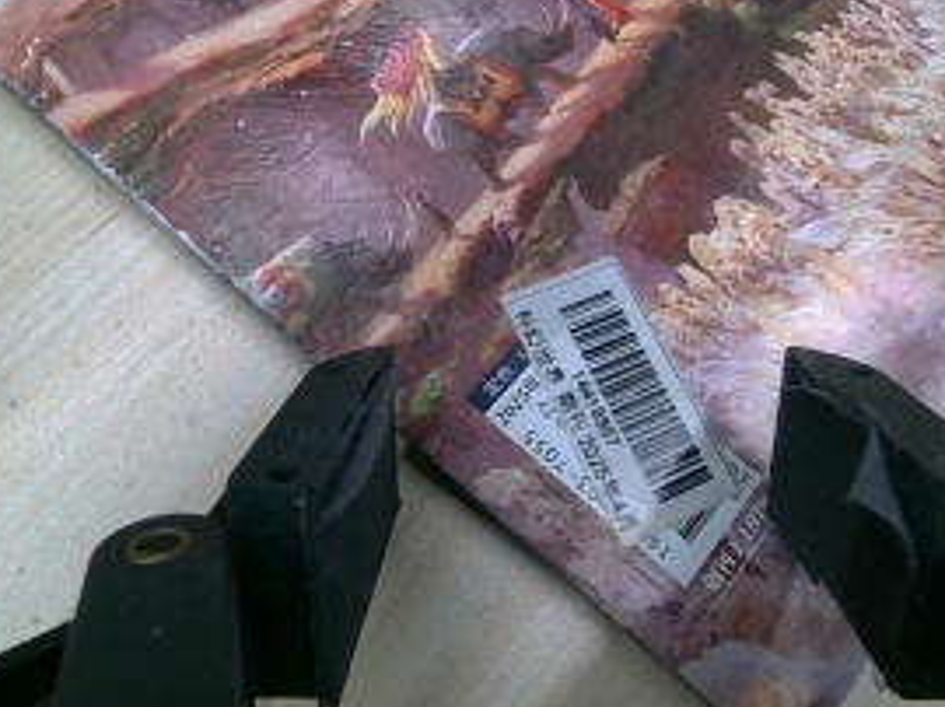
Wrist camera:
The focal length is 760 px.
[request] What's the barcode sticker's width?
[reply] approx. 20mm
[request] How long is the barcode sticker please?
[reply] approx. 42mm
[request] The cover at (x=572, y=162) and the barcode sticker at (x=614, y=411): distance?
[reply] approx. 44mm
